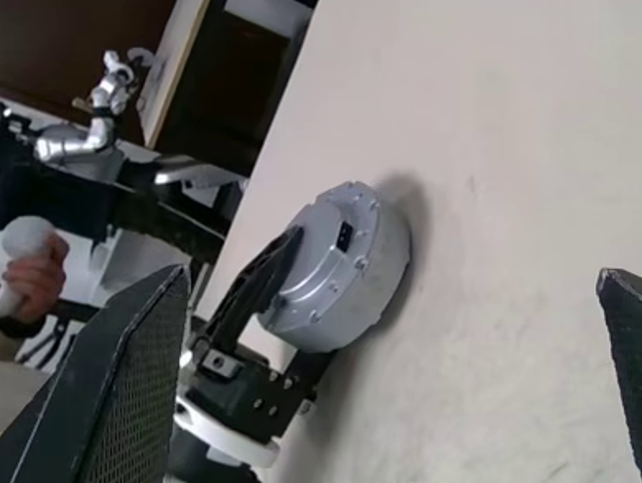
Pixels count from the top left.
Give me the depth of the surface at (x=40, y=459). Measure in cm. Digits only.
6.6
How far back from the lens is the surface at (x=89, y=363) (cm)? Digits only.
7.6
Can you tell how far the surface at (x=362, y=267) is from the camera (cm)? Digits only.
30.4
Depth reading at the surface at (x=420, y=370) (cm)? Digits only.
28.5
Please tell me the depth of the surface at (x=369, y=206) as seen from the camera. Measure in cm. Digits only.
32.3
